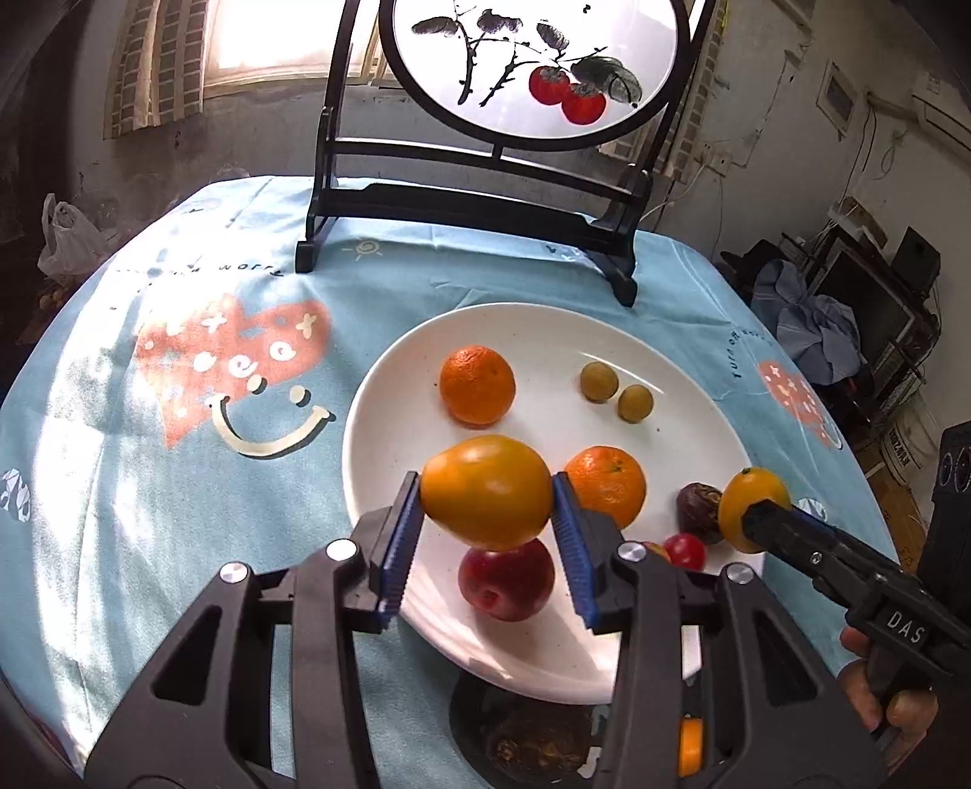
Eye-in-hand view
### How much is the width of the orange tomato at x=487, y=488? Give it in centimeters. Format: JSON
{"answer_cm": 3.8}

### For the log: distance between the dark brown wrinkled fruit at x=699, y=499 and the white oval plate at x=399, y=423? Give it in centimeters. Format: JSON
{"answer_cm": 18.1}

